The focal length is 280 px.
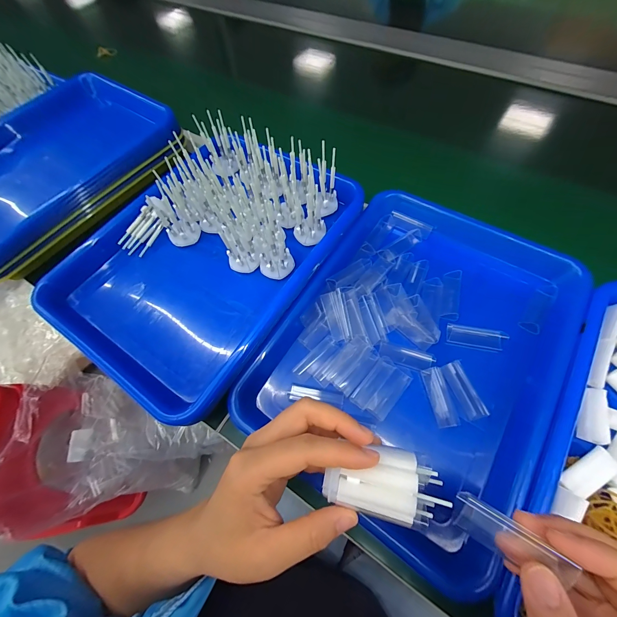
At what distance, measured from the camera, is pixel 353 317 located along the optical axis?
1.000ft

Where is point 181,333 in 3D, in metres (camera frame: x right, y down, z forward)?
(-0.138, 0.028, 0.303)

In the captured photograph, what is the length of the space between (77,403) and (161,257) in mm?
555

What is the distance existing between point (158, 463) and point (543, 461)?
2.524 feet

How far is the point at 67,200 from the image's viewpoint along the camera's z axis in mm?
351

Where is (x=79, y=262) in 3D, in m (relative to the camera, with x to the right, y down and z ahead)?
(-0.262, -0.052, 0.319)

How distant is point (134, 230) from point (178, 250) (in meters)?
0.056

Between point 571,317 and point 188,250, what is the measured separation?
1.393 ft

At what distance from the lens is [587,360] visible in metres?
0.248

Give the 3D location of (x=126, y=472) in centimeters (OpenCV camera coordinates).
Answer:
(-42.2, 38.0, 64.9)

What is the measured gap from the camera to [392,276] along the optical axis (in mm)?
329

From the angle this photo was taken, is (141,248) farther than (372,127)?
No

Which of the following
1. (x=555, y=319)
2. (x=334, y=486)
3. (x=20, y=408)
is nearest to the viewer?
(x=334, y=486)

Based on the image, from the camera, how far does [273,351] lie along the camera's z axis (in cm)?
28.9

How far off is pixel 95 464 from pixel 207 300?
1.918 ft

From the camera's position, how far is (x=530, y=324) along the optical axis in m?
0.286

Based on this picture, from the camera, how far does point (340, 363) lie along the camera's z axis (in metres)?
0.289

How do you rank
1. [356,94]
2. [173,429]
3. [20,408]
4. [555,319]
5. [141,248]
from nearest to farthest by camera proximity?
[555,319] → [141,248] → [20,408] → [173,429] → [356,94]

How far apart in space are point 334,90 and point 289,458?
2046 millimetres

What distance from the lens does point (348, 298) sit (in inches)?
12.18

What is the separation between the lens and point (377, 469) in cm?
17.1

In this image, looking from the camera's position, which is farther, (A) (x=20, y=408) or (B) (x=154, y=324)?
(A) (x=20, y=408)
